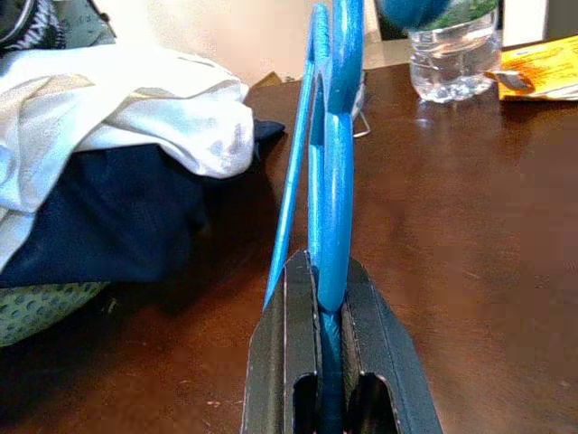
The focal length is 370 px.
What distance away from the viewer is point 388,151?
35.2 cm

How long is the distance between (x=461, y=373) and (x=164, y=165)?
203 mm

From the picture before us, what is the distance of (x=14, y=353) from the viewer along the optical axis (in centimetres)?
28.1

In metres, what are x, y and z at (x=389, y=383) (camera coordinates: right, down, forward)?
(0.017, 0.029, 0.063)

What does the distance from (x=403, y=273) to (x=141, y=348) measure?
18.5 centimetres

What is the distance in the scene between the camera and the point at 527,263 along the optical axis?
21.6 centimetres

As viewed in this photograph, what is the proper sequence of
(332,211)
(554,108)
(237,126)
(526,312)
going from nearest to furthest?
(332,211), (526,312), (237,126), (554,108)

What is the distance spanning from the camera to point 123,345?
0.258 metres

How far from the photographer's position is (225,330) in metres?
0.244

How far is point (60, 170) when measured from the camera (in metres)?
0.205

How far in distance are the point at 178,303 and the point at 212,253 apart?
5.1 cm

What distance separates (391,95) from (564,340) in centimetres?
33.4

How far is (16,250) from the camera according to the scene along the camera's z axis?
20.7cm

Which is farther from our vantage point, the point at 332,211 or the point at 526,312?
the point at 526,312

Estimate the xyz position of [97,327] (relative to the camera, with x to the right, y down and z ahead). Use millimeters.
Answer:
(-150, 88, 278)

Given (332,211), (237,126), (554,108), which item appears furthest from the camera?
(554,108)

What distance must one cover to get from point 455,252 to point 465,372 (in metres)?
0.080

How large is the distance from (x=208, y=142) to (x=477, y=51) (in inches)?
11.20

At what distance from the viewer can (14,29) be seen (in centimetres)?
21.2

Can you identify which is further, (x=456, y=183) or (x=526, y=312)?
(x=456, y=183)

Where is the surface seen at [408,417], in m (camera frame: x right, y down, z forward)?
(0.019, 0.033, 0.059)

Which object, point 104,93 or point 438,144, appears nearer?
point 104,93

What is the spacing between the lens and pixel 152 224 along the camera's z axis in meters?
0.233
